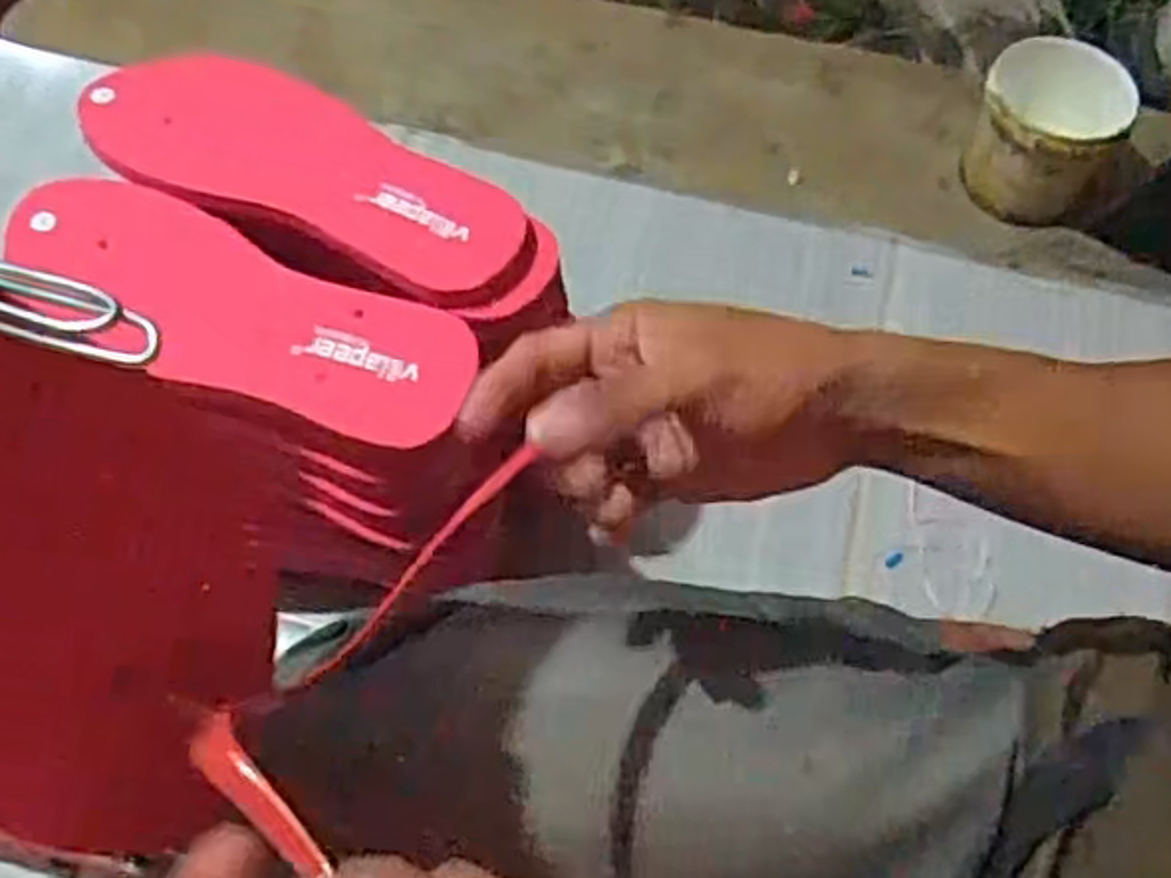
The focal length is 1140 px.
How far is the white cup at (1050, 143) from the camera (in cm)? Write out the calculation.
Endpoints: (1077, 39), (1015, 226)
Real size ≈ 18.1 cm
Size in the image = √((1077 − 1015)² + (226 − 39)²) = 197 px
Depth = focal length × real size ÷ size in the image = 1140 × 18.1 ÷ 197 = 104.7 cm
